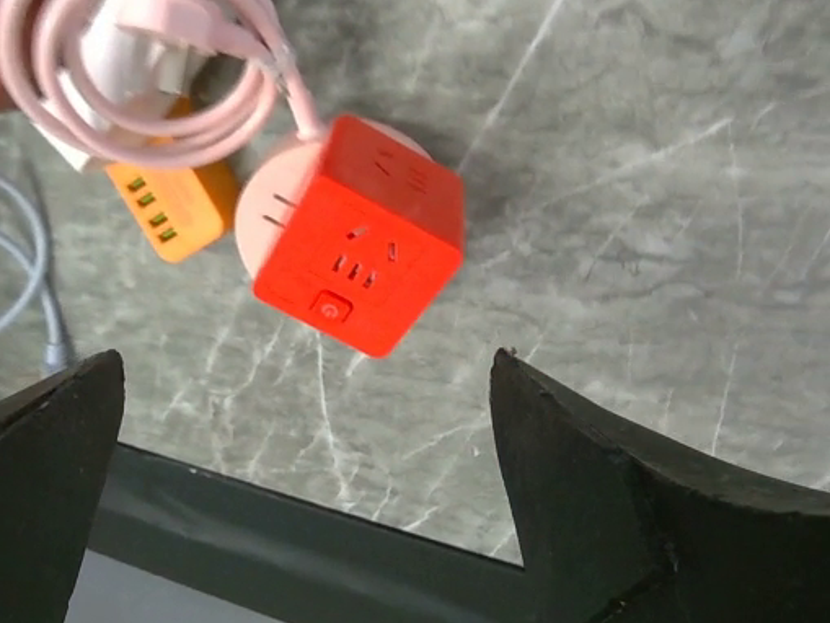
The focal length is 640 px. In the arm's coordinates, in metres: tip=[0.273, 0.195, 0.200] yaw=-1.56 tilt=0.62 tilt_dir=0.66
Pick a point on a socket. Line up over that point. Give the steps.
Socket: pixel (264, 220)
Spot straight below the gripper: (409, 257)
Offset right in the picture ≈ -0.084 m
Offset up in the picture ≈ -0.011 m, ignoring height (the point only appears above the landing spot because of the viewpoint)
Picture right, in the arm's axes = (cos(yaw), sin(yaw)) = (cos(-1.56), sin(-1.56)) = (0.011, -1.000)
Picture up, in the arm's axes = (-sin(yaw), cos(yaw)) = (1.000, 0.011)
Move = offset right × picture right + offset up × picture up = -0.084 × (0.011, -1.000) + (-0.011) × (1.000, 0.011) = (-0.012, 0.084) m
Goal = tip + move = (0.273, 0.195) + (-0.012, 0.084) = (0.261, 0.279) m
Distance to move = √((-0.012)² + 0.084²) = 0.085 m
Lined up to begin with (within 0.02 m)? 0.085 ≥ 0.02, so no
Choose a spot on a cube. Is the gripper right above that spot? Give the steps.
Cube: pixel (357, 234)
Spot straight below the gripper: (409, 257)
Offset right in the picture ≈ -0.017 m
Offset up in the picture ≈ 0.007 m
Picture right, in the arm's axes = (cos(yaw), sin(yaw)) = (cos(-1.56), sin(-1.56)) = (0.011, -1.000)
Picture up, in the arm's axes = (-sin(yaw), cos(yaw)) = (1.000, 0.011)
Move = offset right × picture right + offset up × picture up = -0.017 × (0.011, -1.000) + 0.007 × (1.000, 0.011) = (0.007, 0.017) m
Goal = tip + move = (0.273, 0.195) + (0.007, 0.017) = (0.280, 0.212) m
Distance to move = √(0.007² + 0.017²) = 0.018 m
Lined up (within 0.02 m)? 0.018 < 0.02, so yes
